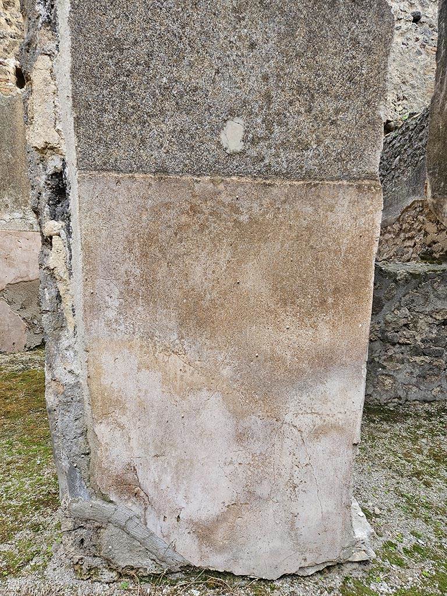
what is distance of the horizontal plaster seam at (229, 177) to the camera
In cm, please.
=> About 102.7 cm
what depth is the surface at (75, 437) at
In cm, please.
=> About 110.9 cm
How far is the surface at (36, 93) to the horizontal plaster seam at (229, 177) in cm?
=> About 44.4 cm
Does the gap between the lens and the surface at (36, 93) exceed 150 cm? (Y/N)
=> N
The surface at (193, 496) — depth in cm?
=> About 113.3 cm
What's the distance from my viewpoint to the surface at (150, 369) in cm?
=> About 107.9 cm
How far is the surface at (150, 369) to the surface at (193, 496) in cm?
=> About 33.4 cm
